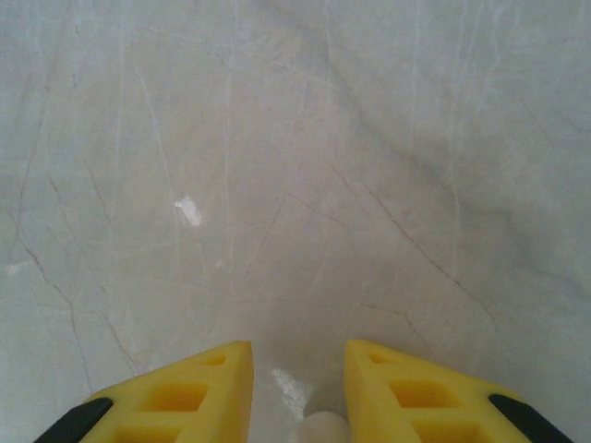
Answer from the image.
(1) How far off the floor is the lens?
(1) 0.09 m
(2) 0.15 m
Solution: 1
